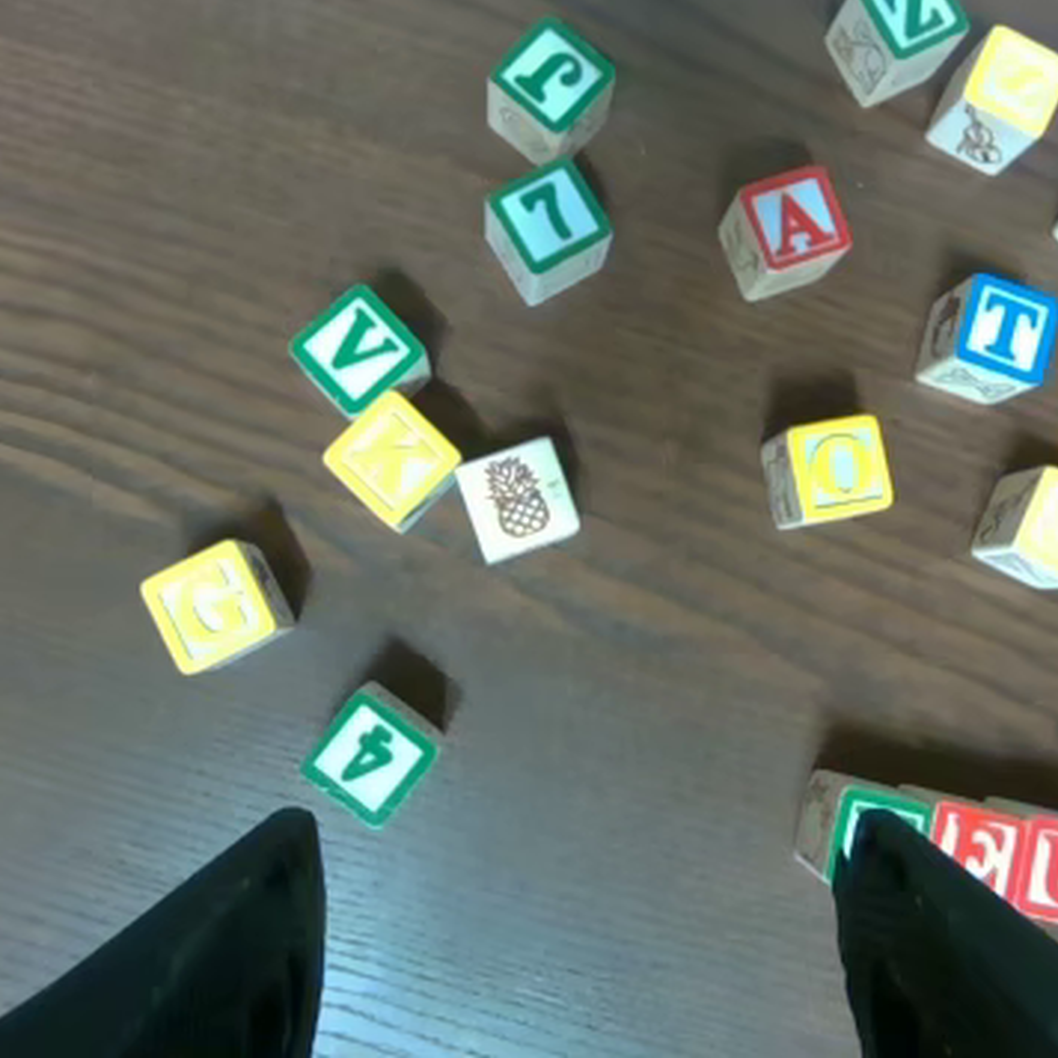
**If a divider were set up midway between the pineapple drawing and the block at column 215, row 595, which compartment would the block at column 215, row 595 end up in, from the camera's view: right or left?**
left

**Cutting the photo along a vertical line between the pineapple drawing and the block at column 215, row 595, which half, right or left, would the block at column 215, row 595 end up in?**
left

